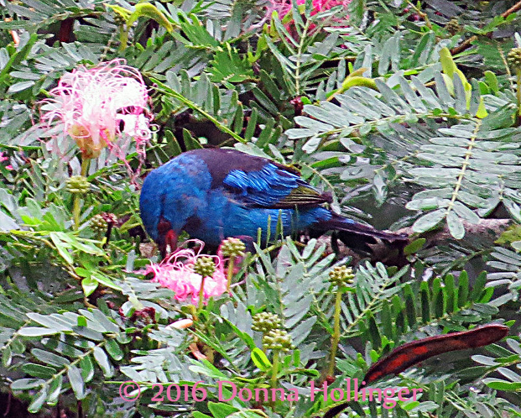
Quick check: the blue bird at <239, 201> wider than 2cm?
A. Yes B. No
A
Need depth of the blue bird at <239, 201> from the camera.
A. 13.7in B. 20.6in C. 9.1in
B
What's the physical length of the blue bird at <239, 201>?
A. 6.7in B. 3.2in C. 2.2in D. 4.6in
D
